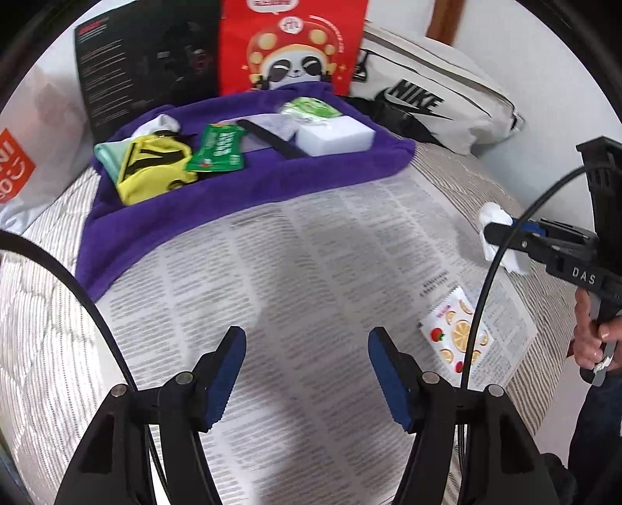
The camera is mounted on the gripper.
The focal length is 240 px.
[request] Length of the straight line joining the white Nike bag near (x=435, y=101) and the green packet near (x=218, y=149) (centimetres)? Digits only.
[reply] 36.5
[request] How far does the yellow pouch near (x=152, y=171) sit from the fruit-print sachet near (x=452, y=330) (centimetres)? Digits only.
[reply] 26.9
[request] Could you tell me how far apart the white sock near (x=163, y=122) and the purple towel near (x=233, y=194) really are (centimetres)? Digits only.
[reply] 17.9
[request] Range to the purple towel near (x=233, y=194) (centimetres)? Digits only.
[reply] 18.1
[request] In this picture, how far from the camera is the newspaper near (x=311, y=253) (centimetres)? Digits only.
[reply] 18.6
